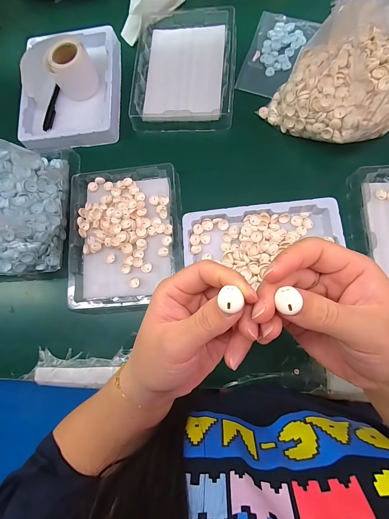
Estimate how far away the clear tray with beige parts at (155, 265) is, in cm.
39.6
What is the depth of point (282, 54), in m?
0.458
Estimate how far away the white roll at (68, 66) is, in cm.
45.4
